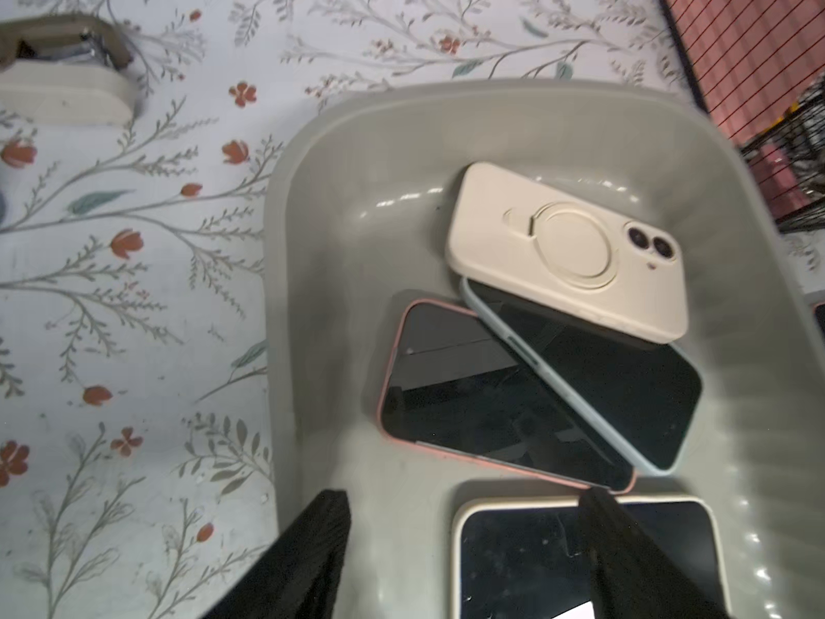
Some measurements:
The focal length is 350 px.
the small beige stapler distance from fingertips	28.0 centimeters
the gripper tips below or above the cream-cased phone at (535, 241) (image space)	below
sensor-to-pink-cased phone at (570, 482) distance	18.7 centimeters
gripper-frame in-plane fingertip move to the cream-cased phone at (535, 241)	right: 4.4 centimeters, up: 3.1 centimeters
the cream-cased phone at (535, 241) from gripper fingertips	14.2 centimeters
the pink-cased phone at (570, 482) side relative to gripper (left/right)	right
